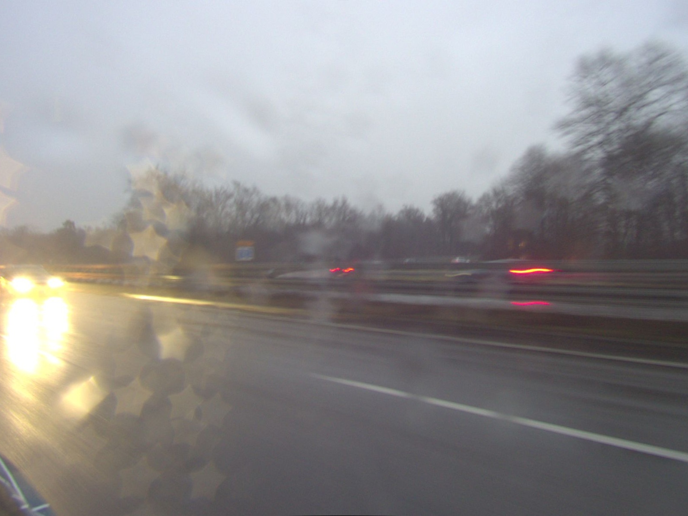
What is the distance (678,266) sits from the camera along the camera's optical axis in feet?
24.7

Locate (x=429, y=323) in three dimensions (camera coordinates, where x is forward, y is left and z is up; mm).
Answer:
(9605, -1910, -1428)

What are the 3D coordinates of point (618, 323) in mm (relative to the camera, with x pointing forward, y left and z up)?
(7827, -5020, -1161)

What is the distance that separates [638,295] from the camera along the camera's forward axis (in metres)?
7.79

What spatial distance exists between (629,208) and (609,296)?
125 feet

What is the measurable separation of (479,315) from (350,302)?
4.44 m

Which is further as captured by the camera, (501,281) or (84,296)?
(84,296)

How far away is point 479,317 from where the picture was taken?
9.32 m

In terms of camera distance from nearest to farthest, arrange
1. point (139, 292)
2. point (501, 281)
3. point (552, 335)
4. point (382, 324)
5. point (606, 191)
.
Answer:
point (552, 335) < point (501, 281) < point (382, 324) < point (139, 292) < point (606, 191)

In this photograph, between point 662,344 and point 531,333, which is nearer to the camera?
point 662,344

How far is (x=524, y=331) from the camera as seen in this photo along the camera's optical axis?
8.34 metres

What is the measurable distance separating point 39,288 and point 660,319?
84.4 feet

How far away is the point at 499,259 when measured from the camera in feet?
31.5

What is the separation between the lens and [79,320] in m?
11.7

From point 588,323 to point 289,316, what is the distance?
7.50m

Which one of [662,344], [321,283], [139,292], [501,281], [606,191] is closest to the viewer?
[662,344]

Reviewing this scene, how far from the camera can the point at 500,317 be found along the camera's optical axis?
9.21 m

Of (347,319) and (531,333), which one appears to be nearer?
(531,333)

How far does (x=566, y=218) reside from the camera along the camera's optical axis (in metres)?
42.2

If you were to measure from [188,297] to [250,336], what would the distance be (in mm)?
24664

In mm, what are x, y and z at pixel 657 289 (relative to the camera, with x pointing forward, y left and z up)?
(7502, -5489, -539)

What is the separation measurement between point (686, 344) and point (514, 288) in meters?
3.07

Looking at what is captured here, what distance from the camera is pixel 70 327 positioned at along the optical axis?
10260 millimetres
